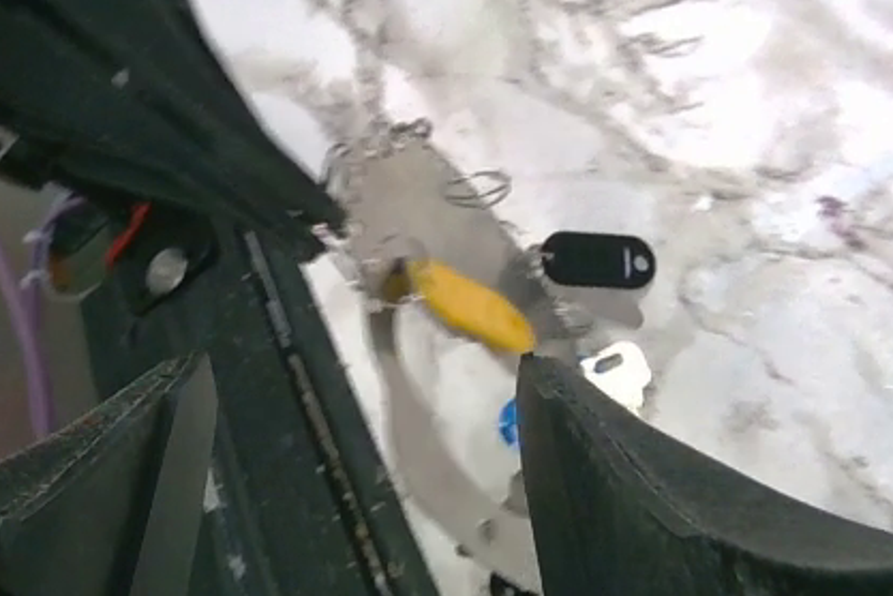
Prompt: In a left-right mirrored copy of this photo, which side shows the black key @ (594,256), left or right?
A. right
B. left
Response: B

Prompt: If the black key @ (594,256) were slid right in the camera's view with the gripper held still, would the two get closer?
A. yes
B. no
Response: B

